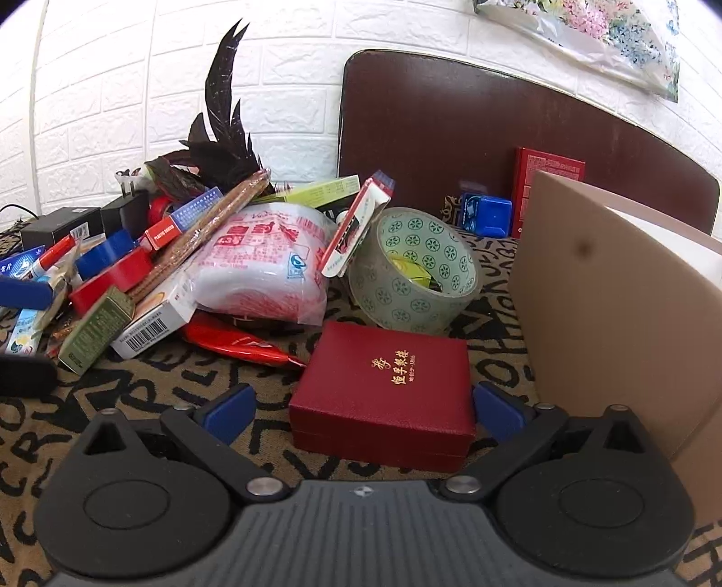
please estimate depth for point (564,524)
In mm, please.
40
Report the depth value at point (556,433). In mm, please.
71
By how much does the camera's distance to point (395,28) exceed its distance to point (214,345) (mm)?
165
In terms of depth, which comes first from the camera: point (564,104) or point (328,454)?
point (328,454)
